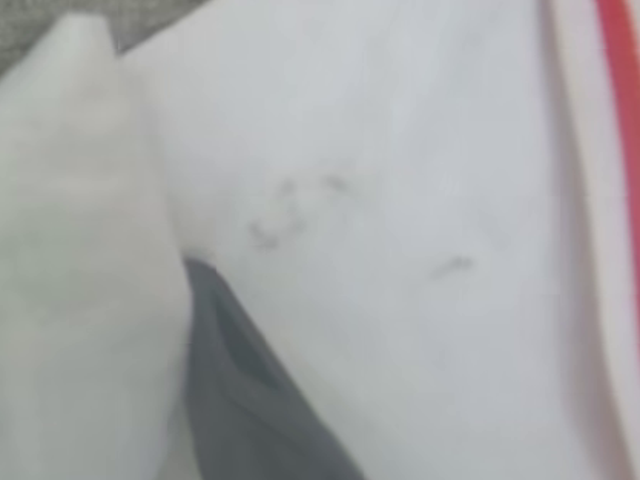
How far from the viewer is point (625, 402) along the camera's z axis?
0.13 m

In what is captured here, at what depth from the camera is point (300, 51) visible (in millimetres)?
94

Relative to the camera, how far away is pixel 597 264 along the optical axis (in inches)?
4.69

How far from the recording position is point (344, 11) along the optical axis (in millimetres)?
94
